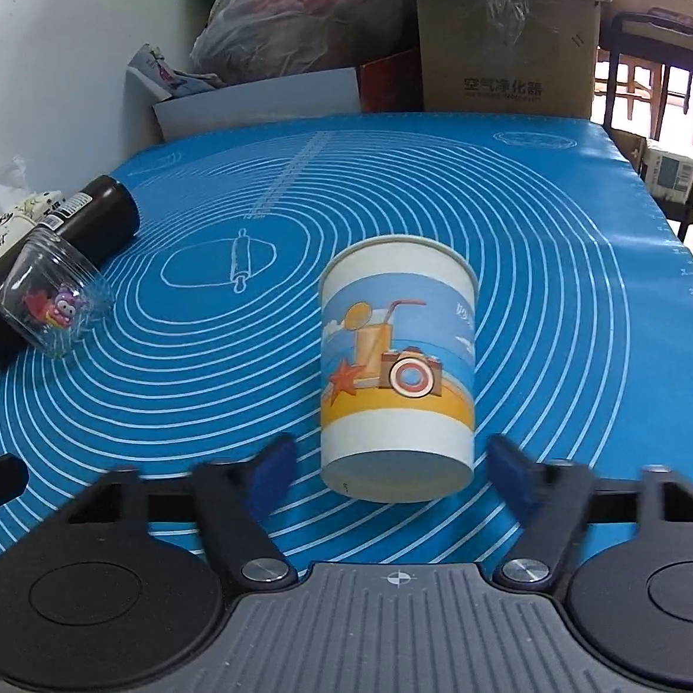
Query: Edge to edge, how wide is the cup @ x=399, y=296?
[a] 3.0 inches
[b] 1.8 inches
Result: b
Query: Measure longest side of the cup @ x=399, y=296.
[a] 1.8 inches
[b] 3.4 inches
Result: b
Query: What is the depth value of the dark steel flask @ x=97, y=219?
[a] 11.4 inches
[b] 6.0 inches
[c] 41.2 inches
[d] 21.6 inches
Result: a
